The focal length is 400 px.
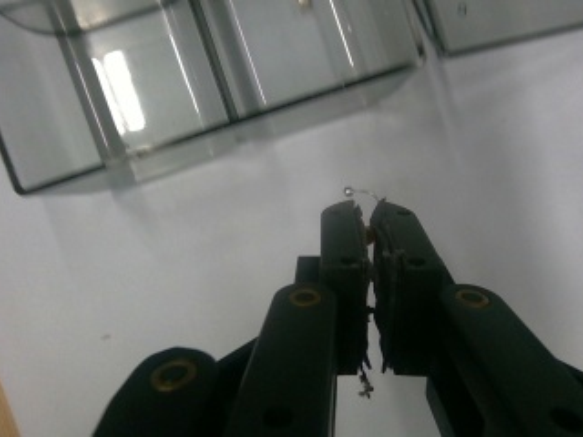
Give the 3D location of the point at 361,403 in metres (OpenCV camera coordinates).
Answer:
(0.029, 0.077, 0.162)

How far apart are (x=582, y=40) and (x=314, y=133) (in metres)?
0.117

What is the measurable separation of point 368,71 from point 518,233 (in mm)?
90

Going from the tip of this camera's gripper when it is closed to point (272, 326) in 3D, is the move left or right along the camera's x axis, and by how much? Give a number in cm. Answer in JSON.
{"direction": "left", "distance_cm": 2.2}

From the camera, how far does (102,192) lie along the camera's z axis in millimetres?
160

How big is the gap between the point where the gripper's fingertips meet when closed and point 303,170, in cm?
5.5

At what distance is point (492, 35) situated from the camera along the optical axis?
152mm

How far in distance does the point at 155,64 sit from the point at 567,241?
7.11 inches

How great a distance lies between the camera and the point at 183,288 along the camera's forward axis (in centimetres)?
16.2

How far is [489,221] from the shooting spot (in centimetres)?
15.6

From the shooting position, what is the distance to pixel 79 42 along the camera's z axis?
0.511ft

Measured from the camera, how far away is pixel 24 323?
0.540 feet

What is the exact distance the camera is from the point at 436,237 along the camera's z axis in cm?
15.7

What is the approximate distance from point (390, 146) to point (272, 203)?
52 mm

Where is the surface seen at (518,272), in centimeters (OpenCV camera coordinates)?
(9.5, 2.2, 15.7)

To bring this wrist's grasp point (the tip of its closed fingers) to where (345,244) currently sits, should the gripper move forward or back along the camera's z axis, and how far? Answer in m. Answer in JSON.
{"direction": "back", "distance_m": 0.031}

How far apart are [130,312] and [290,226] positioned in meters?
0.072

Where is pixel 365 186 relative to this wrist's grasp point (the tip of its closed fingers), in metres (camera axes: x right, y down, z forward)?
(0.011, -0.019, 0.046)

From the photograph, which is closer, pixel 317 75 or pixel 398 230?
pixel 398 230

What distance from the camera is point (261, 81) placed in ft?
0.508

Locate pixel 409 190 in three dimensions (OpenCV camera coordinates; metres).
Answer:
(0.048, -0.011, 0.157)

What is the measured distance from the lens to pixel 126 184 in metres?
0.159

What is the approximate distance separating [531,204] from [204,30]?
0.148 m

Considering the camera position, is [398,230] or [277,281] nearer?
[398,230]
